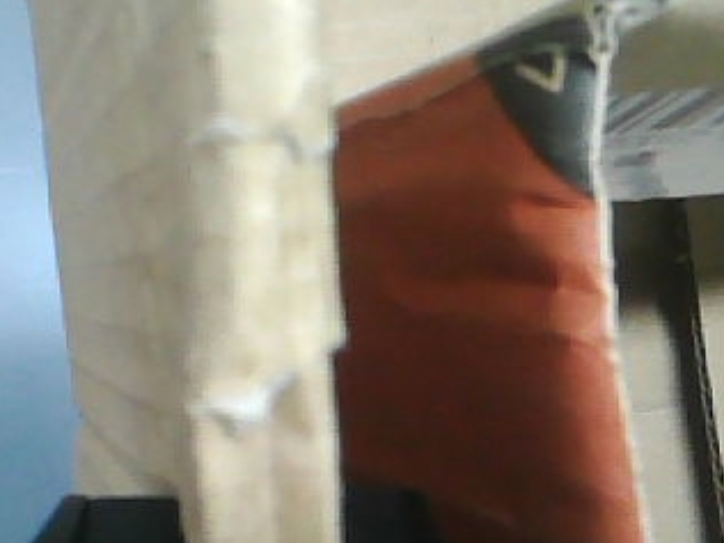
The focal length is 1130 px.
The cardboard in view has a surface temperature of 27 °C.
Q1. Give the depth of the spot at pixel column 182, row 88 relative to the camera. [cm] Just the number.
A1. 9.7

Q2. Depth of the red-orange printed carton at pixel column 477, row 388 from the viewer (cm)? Just the number.
A2. 16.4

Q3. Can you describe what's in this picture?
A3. A blurry close-up shows the worn, torn edge of tan cardboard in front of a red-orange panel with a dark corner, with more cardboard on the right and a light blue area on the left.

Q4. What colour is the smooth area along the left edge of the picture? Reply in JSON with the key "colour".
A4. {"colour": "light blue"}

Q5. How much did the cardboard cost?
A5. Can't tell from the photo.

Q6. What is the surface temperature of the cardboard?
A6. The cardboard's surface temperature is 27 °C.

